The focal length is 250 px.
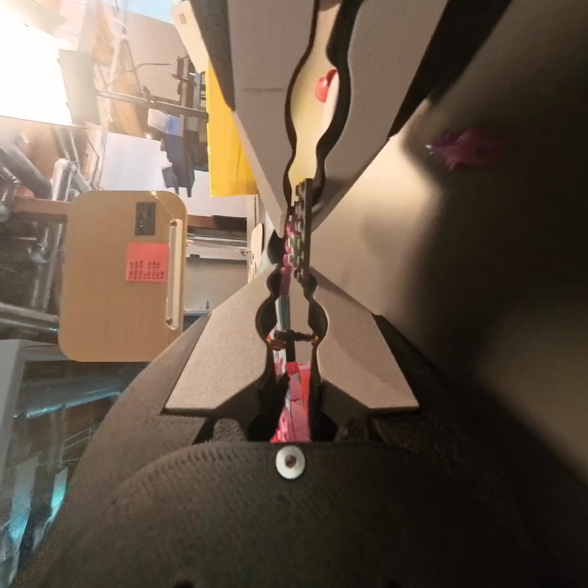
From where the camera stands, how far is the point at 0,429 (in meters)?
2.024

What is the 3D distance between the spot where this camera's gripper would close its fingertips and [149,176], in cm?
593.0

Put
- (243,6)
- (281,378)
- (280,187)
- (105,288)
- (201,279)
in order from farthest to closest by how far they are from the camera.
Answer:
(201,279), (105,288), (281,378), (280,187), (243,6)

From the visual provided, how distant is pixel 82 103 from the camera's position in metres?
0.747

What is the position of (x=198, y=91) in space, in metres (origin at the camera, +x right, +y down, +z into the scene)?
(-0.840, -1.791, 2.178)

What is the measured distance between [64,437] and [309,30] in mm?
5233

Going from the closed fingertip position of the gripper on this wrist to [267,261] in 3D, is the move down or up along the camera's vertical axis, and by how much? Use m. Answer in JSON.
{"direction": "up", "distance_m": 0.026}

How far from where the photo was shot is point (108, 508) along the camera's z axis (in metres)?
0.045

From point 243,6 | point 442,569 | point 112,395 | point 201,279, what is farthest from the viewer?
point 112,395

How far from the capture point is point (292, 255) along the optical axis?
0.389 ft

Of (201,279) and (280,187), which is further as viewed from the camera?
(201,279)

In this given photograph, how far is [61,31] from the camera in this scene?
3311mm

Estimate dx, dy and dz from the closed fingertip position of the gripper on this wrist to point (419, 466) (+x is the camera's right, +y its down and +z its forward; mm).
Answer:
(25, 50, -102)

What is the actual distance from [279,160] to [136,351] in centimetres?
50.4

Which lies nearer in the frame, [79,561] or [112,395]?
[79,561]

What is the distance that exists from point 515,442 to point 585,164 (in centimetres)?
7.5

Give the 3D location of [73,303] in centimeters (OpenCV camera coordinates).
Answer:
(-43.0, 1.9, 48.1)

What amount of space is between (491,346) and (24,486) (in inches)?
174.24

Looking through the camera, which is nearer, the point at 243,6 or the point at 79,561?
the point at 79,561

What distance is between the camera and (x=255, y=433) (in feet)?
0.407

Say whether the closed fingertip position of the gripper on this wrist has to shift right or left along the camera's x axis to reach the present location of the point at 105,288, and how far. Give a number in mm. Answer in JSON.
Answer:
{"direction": "left", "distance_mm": 371}

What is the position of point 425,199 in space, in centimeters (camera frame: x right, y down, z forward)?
(5.6, -4.0, 10.5)

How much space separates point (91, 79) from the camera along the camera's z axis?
2.400ft

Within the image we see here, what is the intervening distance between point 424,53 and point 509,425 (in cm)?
11.8

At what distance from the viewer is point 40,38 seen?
2.108ft

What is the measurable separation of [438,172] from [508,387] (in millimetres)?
81

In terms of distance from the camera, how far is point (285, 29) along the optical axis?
0.243 ft
